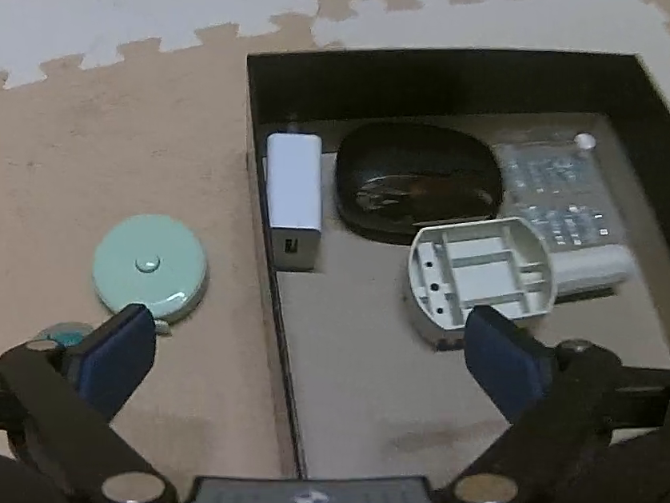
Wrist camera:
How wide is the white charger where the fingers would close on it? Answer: ~0.021 m
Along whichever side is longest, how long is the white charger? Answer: ~0.059 m
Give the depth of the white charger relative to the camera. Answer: ~0.235 m
